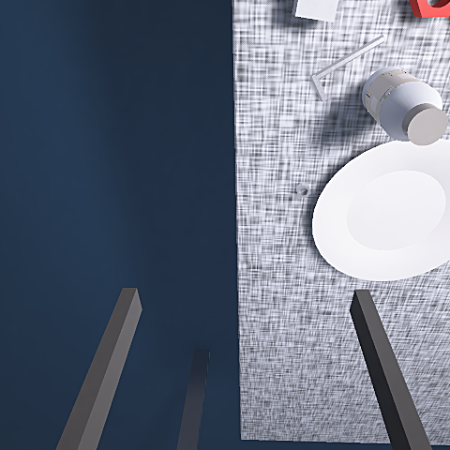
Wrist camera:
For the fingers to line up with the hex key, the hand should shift 3.6 inches to the right.
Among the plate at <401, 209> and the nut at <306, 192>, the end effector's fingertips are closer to the nut.
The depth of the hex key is 13.1 inches.
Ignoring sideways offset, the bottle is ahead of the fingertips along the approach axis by 8.1 inches.
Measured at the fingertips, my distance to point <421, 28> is 13.3 inches.
